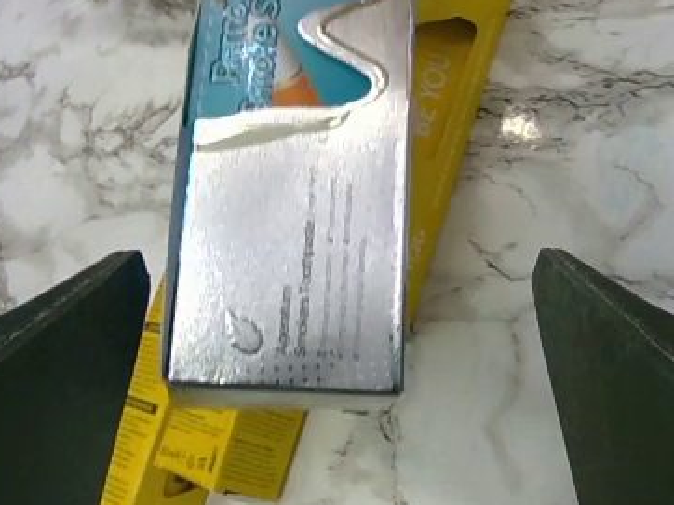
(1) what sideways move puts the gripper in line with the silver-blue toothpaste carton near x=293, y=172?
Solution: 0.9 centimeters to the left
(2) In gripper-forward terms, how far away is the silver-blue toothpaste carton from the tips?
Solution: 1.6 centimeters
